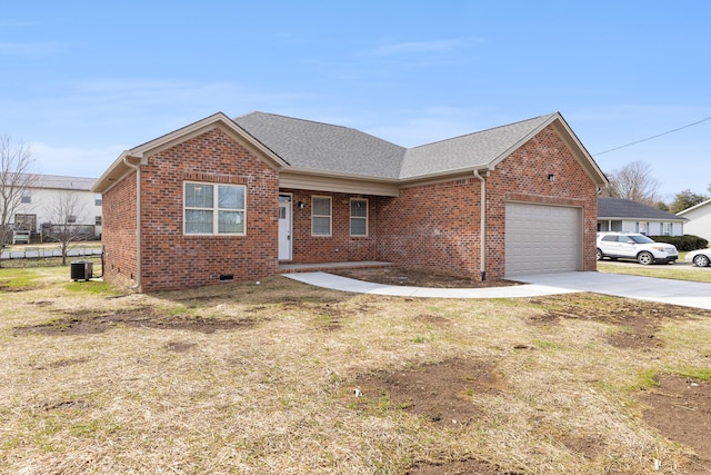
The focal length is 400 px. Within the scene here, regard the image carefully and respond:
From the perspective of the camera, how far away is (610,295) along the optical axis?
1028cm

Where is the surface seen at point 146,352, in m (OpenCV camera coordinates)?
(-2.77, 1.51, 5.28)

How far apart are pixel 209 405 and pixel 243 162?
9023 mm

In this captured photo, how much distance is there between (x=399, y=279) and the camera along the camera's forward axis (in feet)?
41.3

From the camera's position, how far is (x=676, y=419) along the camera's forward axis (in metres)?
3.53

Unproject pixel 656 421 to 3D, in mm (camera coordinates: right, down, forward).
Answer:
(2633, 1606, 3496)

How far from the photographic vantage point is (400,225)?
1561 cm

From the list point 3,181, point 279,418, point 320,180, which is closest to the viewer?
point 279,418

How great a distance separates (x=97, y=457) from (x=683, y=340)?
7620 mm

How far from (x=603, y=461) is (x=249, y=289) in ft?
29.3

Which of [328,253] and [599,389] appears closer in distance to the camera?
[599,389]

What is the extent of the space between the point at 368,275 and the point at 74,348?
9012 mm

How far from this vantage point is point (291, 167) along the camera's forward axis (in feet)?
42.0

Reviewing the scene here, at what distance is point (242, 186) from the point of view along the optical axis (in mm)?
11680

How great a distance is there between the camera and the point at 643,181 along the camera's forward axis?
61.6 meters

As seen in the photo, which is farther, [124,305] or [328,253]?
[328,253]

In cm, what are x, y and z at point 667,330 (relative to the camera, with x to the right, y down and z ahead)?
(528, 158, 676)

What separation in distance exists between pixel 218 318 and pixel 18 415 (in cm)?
397

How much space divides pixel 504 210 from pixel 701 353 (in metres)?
8.03

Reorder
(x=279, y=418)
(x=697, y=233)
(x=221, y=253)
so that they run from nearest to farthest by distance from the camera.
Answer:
1. (x=279, y=418)
2. (x=221, y=253)
3. (x=697, y=233)

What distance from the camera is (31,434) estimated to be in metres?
3.09

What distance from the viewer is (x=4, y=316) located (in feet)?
25.1
